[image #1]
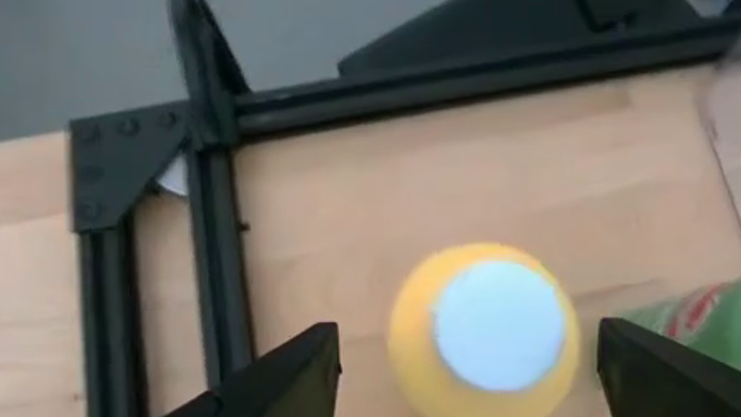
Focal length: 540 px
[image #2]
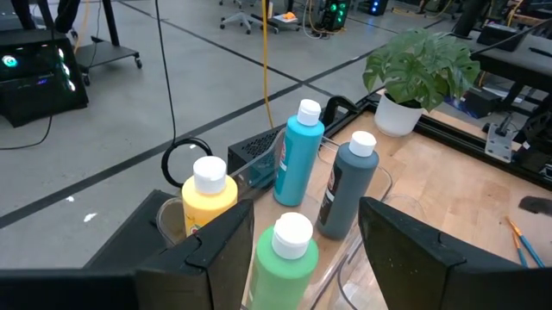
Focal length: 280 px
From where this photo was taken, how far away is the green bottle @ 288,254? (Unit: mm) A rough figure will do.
approx. 197 mm
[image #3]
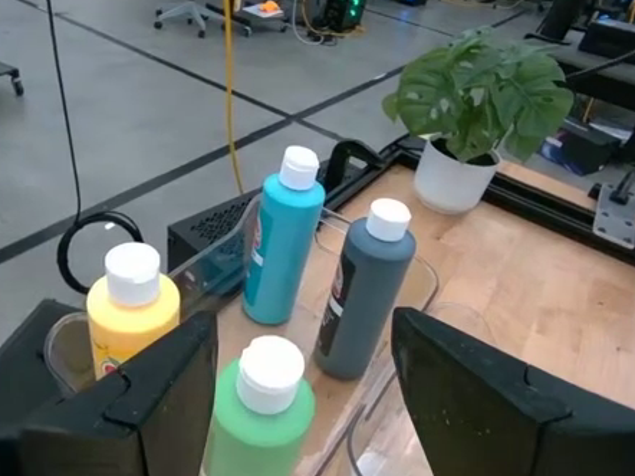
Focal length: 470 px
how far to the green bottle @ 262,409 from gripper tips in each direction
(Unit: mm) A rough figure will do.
9 mm to the left, then 79 mm down, then 65 mm forward
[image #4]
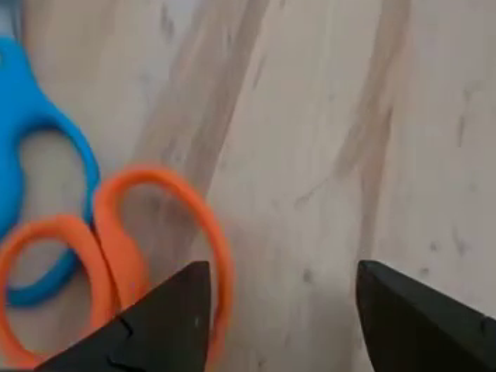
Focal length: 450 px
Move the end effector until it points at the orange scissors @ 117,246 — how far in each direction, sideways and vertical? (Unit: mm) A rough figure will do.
40 mm to the left, then 7 mm up
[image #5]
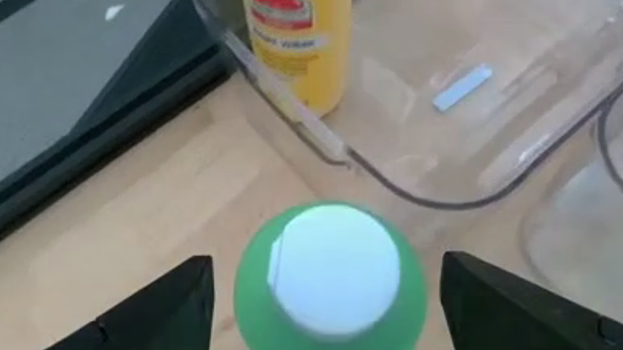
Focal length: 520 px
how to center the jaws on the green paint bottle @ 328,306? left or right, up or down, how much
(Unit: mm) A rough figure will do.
0 mm to the right, then 3 mm down
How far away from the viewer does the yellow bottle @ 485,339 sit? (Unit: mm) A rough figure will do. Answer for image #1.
approx. 104 mm
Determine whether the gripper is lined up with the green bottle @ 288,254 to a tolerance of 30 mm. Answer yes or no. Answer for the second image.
no
